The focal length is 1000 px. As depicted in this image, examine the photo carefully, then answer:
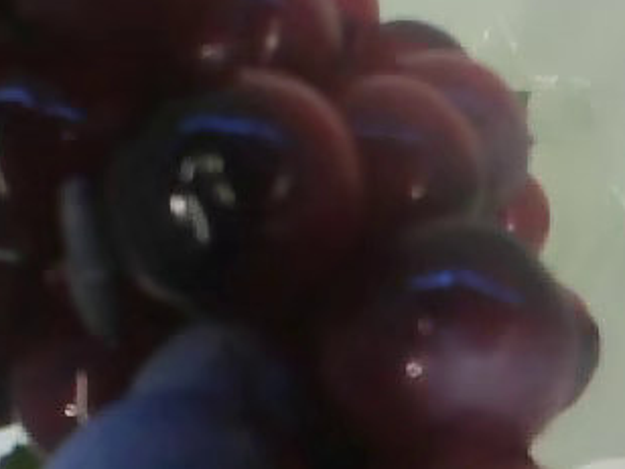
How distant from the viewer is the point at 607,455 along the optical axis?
0.343m

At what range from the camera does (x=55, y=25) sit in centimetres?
8.8

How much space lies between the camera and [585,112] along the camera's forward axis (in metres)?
0.364

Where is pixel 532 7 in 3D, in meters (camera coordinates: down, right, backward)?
(-0.084, 0.082, -0.365)

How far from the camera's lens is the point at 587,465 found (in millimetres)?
344

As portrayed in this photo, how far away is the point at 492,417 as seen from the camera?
3.15 inches

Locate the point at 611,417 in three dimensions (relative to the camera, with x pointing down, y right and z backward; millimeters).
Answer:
(64, 104, -346)

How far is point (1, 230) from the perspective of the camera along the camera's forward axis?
0.294ft

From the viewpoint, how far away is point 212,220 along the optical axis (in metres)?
0.079

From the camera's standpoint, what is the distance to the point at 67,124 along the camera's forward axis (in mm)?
88

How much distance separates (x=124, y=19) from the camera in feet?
0.287
